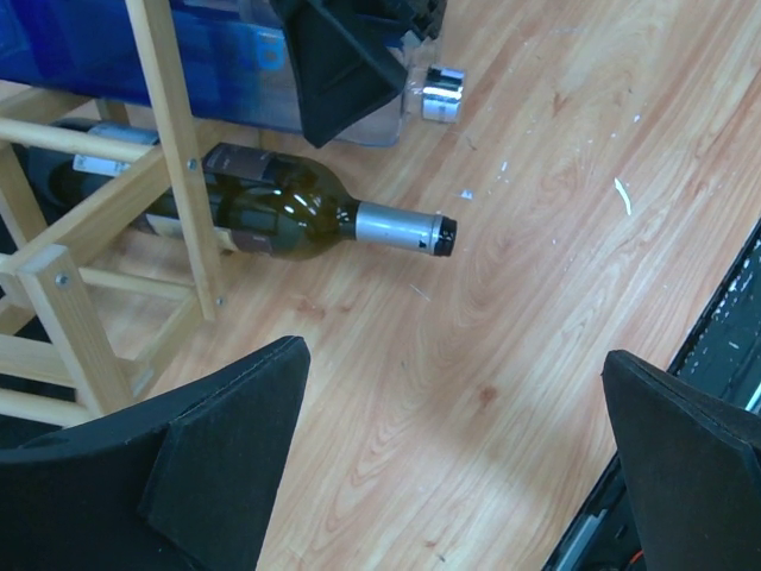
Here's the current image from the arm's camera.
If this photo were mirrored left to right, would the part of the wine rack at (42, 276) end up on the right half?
yes
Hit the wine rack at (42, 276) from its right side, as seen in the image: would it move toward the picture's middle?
no
